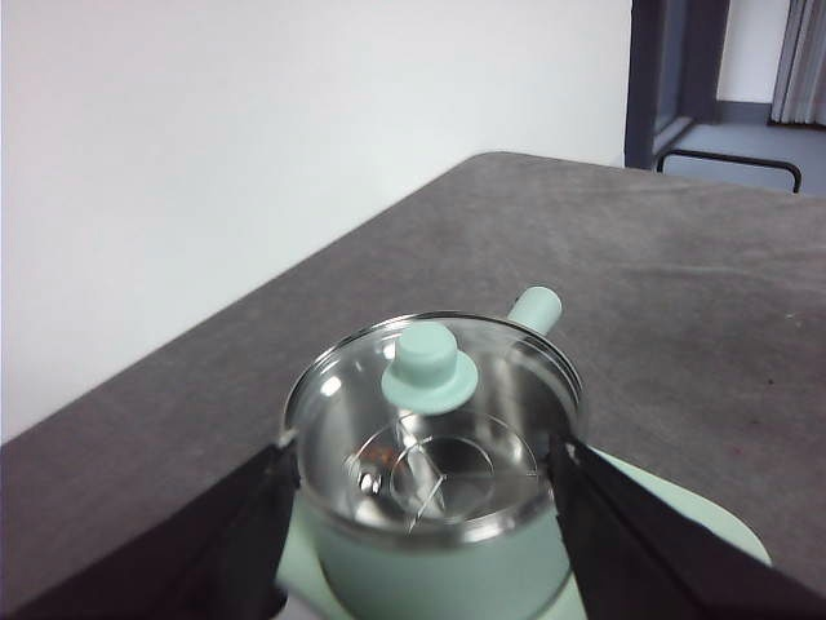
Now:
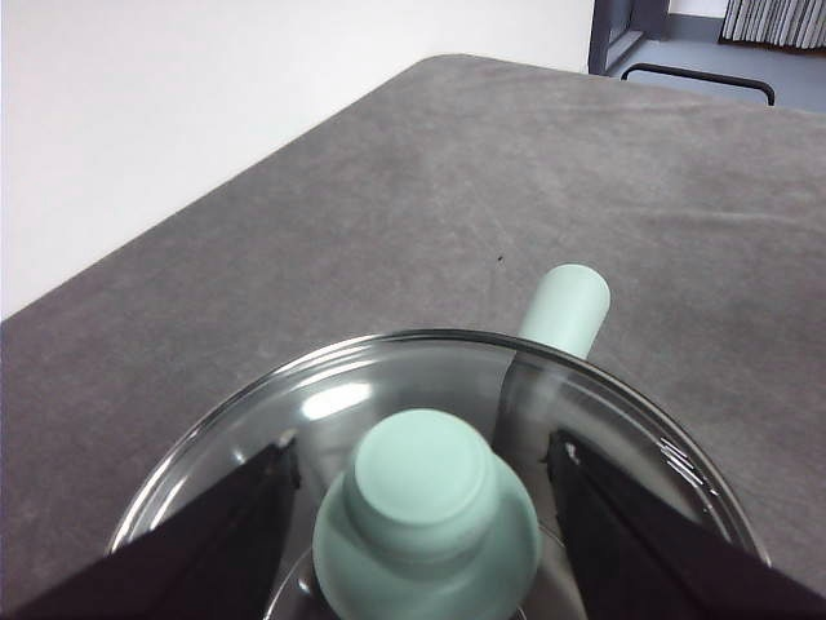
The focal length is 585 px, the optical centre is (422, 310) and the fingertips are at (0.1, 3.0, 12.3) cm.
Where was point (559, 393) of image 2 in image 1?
[514, 345]
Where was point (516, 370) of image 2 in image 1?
[492, 334]
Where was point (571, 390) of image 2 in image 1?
[520, 344]
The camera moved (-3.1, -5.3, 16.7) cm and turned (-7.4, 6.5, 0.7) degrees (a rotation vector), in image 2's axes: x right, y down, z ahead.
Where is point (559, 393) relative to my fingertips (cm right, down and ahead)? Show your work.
In image 1: (514, 345)
Lens distortion: small
With the camera's turn undone = (514, 345) rotated by (7.4, -6.5, -0.7) degrees = (447, 269)
Disparity in y = 269 - 393 = -124 px
Pixels from centre = 269 - 310 = -41 px
Depth = (focal length * move down - pixels from centre * move ahead) / disparity = (585 * (-5.3) - (-41) * 16.7) / (-124) = (-3100.5 - (-684.7)) / (-124) = -2415.8 / (-124) = 19.5 cm
Right of the camera = (x - centre x) * depth / focal length = (559 - 422) * 19.5 / 585 = 4.6 cm
Down from the camera = (y - centre y) * depth / focal length = (393 - 310) * 19.5 / 585 = 2.8 cm
From the fingertips = (right, down, depth) - fingertips = (4.6, 2.8, 19.5) - (0.1, 3.0, 12.3) = (4.5, -0.2, 7.2) cm
Between the fingers? no
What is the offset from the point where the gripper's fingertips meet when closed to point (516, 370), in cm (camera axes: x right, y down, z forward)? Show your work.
In image 1: (492, 334)
Lens distortion: small
With the camera's turn undone = (492, 334) rotated by (7.4, -6.5, -0.7) degrees = (425, 258)
Disparity in y = 258 - 370 = -112 px
Pixels from centre = 258 - 310 = -52 px
Depth = (focal length * move down - pixels from centre * move ahead) / disparity = (585 * (-5.3) - (-52) * 16.7) / (-112) = (-3100.5 - (-868.4)) / (-112) = -2232.1 / (-112) = 19.9 cm
Right of the camera = (x - centre x) * depth / focal length = (516 - 422) * 19.9 / 585 = 3.2 cm
Down from the camera = (y - centre y) * depth / focal length = (370 - 310) * 19.9 / 585 = 2.0 cm
From the fingertips = (right, down, depth) - fingertips = (3.2, 2.0, 19.9) - (0.1, 3.0, 12.3) = (3.1, -1.0, 7.6) cm
Between the fingers? no
